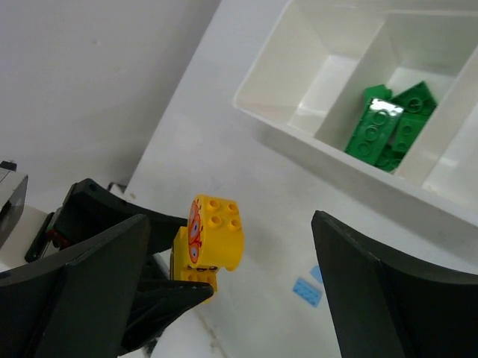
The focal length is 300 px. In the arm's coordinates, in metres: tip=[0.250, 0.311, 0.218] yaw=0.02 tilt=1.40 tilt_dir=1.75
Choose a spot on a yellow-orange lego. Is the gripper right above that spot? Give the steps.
Yellow-orange lego: pixel (210, 245)
Spot straight below the gripper: (370, 268)
Error right in the picture: about -0.056 m
Error up in the picture: about 0.003 m
Picture right, in the arm's axes = (cos(yaw), sin(yaw)) = (cos(0.02), sin(0.02)) = (1.000, 0.020)
Picture up, in the arm's axes = (-sin(yaw), cos(yaw)) = (-0.020, 1.000)
Move = error right * picture right + error up * picture up = -0.056 * (1.000, 0.020) + 0.003 * (-0.020, 1.000) = (-0.056, 0.002) m
Target = tip + move = (0.250, 0.311) + (-0.056, 0.002) = (0.194, 0.313) m
Length of the move = sqrt((-0.056)^2 + 0.002^2) = 0.056 m
Lined up (within 0.02 m)? 0.056 >= 0.02, so no
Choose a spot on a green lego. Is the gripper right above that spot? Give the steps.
Green lego: pixel (381, 117)
Spot straight below the gripper: (370, 268)
Error right in the picture: about 0.053 m
Error up in the picture: about 0.123 m
Picture right, in the arm's axes = (cos(yaw), sin(yaw)) = (cos(0.02), sin(0.02)) = (1.000, 0.020)
Picture up, in the arm's axes = (-sin(yaw), cos(yaw)) = (-0.020, 1.000)
Move = error right * picture right + error up * picture up = 0.053 * (1.000, 0.020) + 0.123 * (-0.020, 1.000) = (0.051, 0.124) m
Target = tip + move = (0.250, 0.311) + (0.051, 0.124) = (0.301, 0.435) m
Length of the move = sqrt(0.051^2 + 0.124^2) = 0.134 m
Lined up (within 0.02 m)? 0.134 >= 0.02, so no
